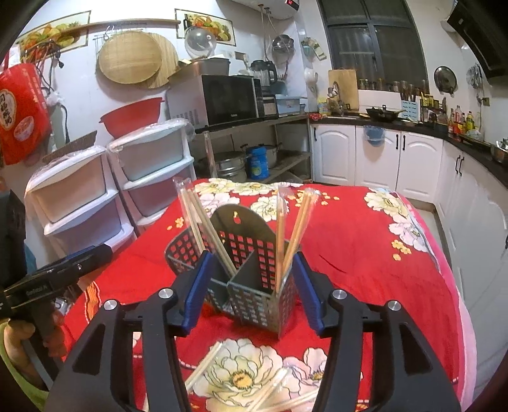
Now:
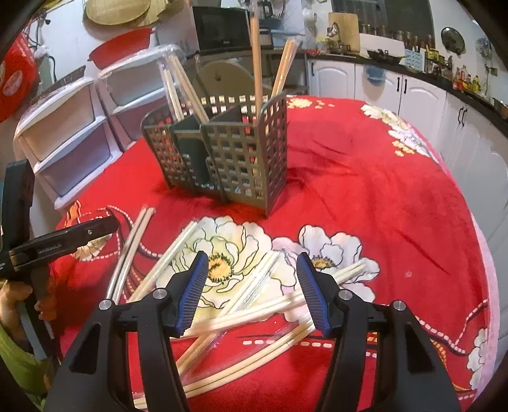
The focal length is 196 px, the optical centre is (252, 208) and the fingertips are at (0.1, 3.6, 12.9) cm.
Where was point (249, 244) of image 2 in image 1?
[265, 363]
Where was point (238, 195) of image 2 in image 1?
[255, 323]
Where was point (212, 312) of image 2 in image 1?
[239, 409]
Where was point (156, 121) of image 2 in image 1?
[178, 249]
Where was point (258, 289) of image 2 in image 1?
[273, 395]
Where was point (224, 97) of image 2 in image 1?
[243, 238]
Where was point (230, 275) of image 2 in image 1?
[252, 385]
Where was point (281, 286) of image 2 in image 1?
[289, 392]
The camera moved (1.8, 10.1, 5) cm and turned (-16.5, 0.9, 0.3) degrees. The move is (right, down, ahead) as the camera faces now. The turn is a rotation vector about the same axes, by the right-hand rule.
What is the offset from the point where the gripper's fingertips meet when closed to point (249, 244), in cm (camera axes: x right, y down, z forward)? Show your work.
Same point in image 1: (265, 363)
Lens distortion: too large to triangulate
Depth ≈ 19.0 cm
Right of the camera = (x − centre x) × depth / focal length = (249 − 252) × 19.0 / 196 = -0.3 cm
Down from the camera = (y − centre y) × depth / focal length = (244 − 208) × 19.0 / 196 = 3.5 cm
From the fingertips = (right, down, depth) − fingertips = (-0.3, 3.5, 19.0) − (0.1, 3.6, 12.9) = (-0.4, -0.1, 6.1) cm
Is that point where the fingertips would close? no
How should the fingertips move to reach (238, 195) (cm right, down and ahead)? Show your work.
Same point in image 1: (255, 323)
Lens distortion: too large to triangulate
Depth ≈ 22.3 cm
Right of the camera = (x − centre x) × depth / focal length = (238 − 252) × 22.3 / 196 = -1.6 cm
Down from the camera = (y − centre y) × depth / focal length = (195 − 208) × 22.3 / 196 = -1.5 cm
From the fingertips = (right, down, depth) − fingertips = (-1.6, -1.5, 22.3) − (0.1, 3.6, 12.9) = (-1.7, -5.1, 9.4) cm
Is that point where the fingertips would close? no
